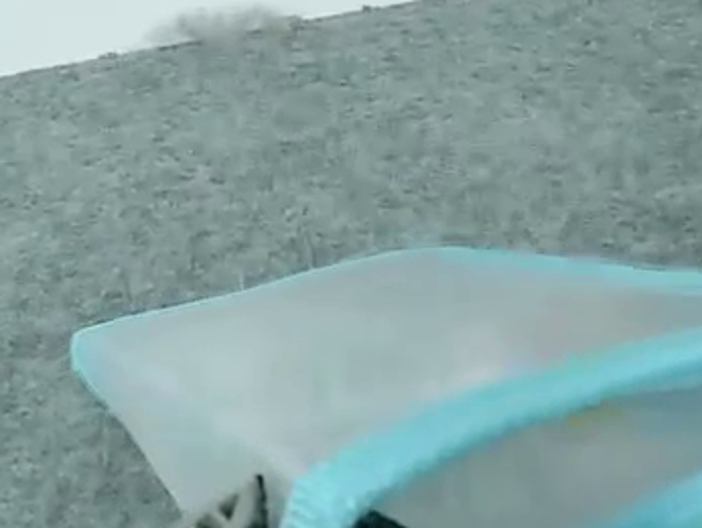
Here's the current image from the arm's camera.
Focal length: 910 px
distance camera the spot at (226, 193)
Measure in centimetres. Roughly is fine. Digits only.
36
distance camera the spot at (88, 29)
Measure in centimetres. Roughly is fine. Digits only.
45
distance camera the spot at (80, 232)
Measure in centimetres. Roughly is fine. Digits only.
34
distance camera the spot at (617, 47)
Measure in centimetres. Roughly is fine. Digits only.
42
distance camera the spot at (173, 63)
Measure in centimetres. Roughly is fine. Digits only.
43
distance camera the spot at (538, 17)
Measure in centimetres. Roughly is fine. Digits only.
44
